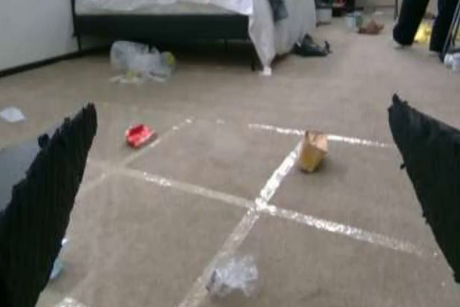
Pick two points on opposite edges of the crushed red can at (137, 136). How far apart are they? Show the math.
Actual size ≈ 12.6 cm
Edges: (127, 141), (152, 129)
Apparent size = √((152 − 127)² + (141 − 129)²) = 28 px
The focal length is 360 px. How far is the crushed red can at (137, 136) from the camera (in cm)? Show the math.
Depth = focal length × actual size / apparent size = 360 × 12.6 / 28 = 162.0 cm
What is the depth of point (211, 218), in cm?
109.3
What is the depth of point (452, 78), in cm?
234.6
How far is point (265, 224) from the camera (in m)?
1.05
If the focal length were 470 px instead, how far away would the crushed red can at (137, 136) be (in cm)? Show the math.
Depth = focal length × actual size / apparent size = 470 × 12.6 / 28 = 211.5 cm
